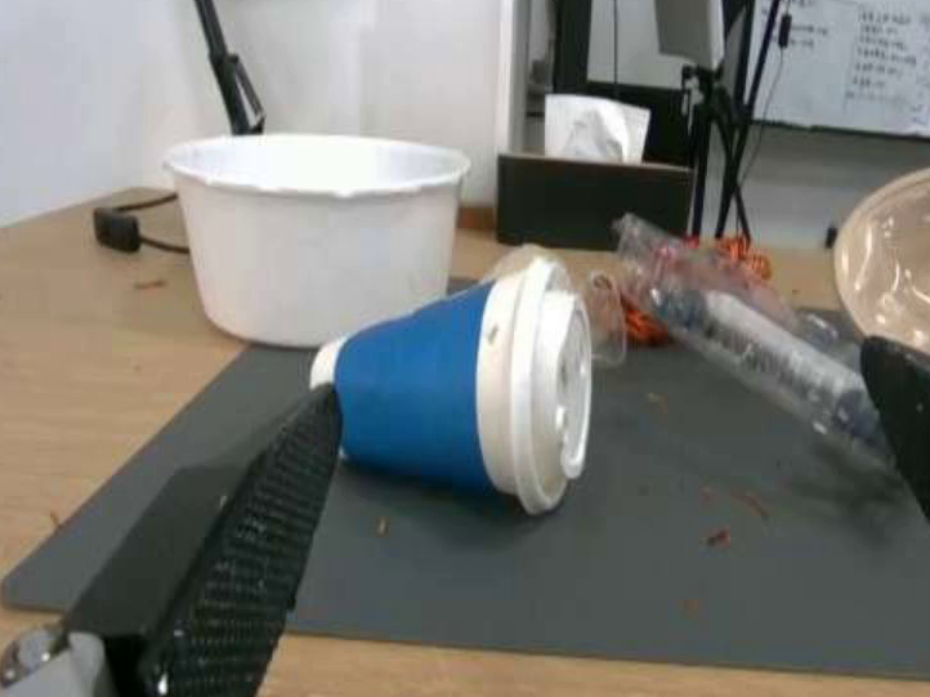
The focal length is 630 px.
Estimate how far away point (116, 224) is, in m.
0.591
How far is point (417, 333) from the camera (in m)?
0.282
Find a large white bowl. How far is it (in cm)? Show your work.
Position in the image: (320, 235)
Endpoints: (189, 240), (452, 240)
Apparent span = 452 - 189 = 263 px
Physical span: about 17.9 cm
Depth = focal length * physical span / apparent span = 630 * 17.9 / 263 = 42.9 cm
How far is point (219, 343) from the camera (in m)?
0.441
